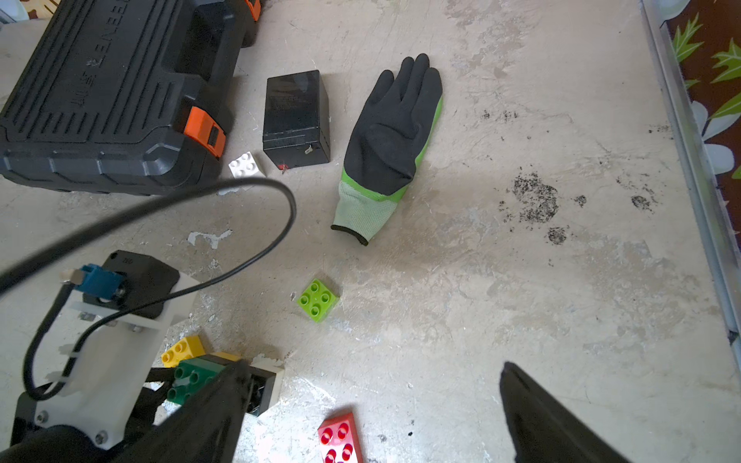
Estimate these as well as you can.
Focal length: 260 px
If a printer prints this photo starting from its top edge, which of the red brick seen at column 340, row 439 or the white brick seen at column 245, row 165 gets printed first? The white brick.
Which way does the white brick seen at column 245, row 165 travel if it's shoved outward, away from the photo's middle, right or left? Left.
